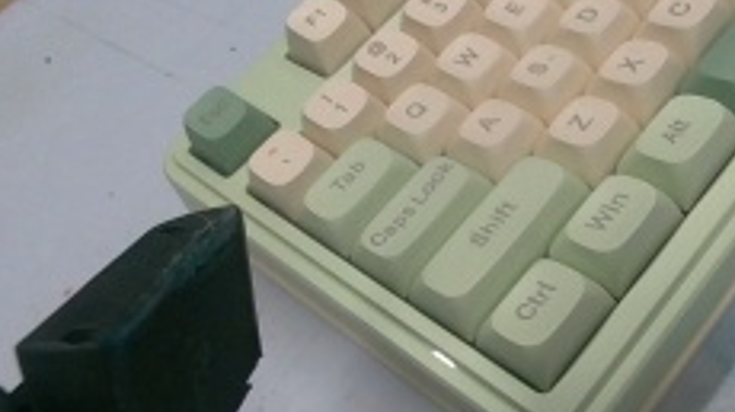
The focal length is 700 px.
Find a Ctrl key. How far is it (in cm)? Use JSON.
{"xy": [557, 305], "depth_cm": 12.8}
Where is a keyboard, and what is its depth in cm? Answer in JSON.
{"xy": [532, 113], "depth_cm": 15.8}
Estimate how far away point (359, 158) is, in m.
0.160
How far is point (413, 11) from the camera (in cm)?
17.8
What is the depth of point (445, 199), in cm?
14.9
